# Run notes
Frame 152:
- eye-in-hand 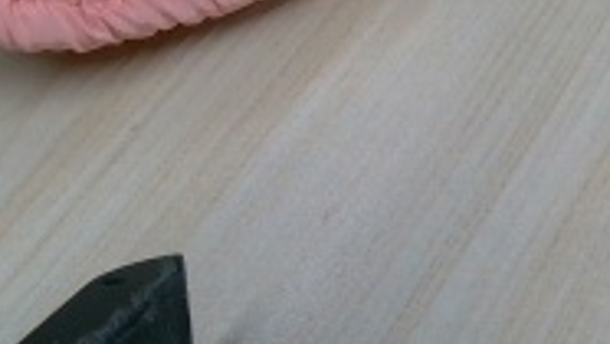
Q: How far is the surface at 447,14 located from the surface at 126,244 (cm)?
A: 7.4 centimetres.
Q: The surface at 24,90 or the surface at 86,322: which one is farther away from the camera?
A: The surface at 24,90.
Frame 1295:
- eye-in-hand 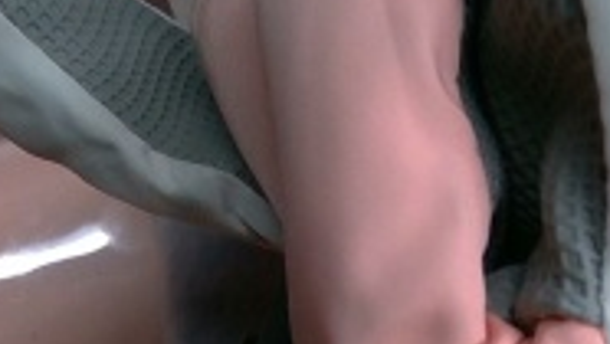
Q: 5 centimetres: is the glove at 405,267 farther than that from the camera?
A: Yes.
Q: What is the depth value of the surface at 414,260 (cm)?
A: 6.6 centimetres.
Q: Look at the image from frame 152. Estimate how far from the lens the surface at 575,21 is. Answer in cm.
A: 13.7 centimetres.
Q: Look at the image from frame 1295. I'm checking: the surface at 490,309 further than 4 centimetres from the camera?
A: Yes.
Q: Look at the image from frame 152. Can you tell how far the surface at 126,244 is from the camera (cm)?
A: 12.0 centimetres.
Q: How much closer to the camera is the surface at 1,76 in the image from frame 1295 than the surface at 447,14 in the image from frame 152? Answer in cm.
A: 5.3 centimetres.
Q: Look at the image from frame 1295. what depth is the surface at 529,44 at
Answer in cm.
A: 6.9 centimetres.
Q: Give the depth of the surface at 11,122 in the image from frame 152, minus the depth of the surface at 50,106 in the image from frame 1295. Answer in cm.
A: 4.9 centimetres.
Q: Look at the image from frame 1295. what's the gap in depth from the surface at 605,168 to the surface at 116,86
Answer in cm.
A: 2.4 centimetres.
